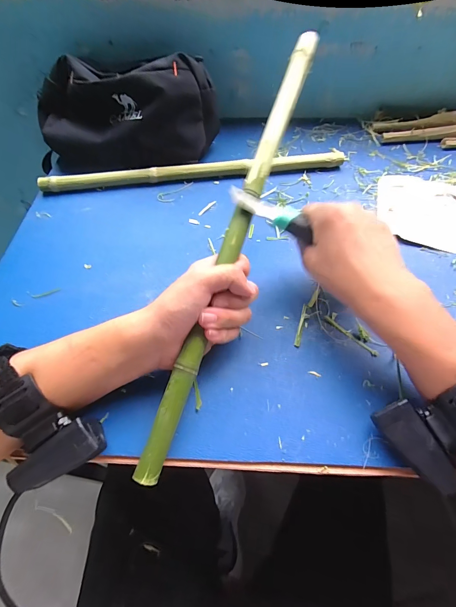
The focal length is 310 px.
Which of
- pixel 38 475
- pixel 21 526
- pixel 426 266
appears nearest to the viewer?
pixel 38 475

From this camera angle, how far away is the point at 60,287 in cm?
38.0

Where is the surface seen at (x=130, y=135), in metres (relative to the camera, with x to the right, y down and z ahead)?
(-0.145, -0.249, 0.460)

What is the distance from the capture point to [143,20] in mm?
486

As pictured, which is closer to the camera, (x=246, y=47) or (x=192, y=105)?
(x=192, y=105)

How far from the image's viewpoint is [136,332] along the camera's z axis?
265 mm

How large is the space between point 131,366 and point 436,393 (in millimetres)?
248

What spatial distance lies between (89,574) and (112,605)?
0.220ft

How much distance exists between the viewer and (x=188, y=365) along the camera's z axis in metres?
0.275

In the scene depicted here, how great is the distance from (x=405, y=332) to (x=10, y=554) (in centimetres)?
117.7

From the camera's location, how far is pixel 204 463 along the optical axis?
0.274 meters

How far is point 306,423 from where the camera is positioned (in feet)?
0.948

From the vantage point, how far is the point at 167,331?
26.7 cm

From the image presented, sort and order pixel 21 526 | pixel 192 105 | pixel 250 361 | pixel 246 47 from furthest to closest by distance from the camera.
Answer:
1. pixel 21 526
2. pixel 246 47
3. pixel 192 105
4. pixel 250 361

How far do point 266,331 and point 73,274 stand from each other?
250 mm

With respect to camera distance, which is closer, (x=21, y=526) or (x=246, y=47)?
(x=246, y=47)

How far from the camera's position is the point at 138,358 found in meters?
0.270

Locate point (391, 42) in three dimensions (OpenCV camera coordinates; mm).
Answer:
(263, -421, 503)

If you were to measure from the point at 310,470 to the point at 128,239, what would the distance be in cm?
34.0

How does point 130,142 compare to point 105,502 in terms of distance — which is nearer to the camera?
point 130,142

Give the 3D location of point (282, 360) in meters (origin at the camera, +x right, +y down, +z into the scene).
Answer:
(0.056, 0.059, 0.323)

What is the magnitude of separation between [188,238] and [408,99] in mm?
472

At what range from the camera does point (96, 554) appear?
0.479 m
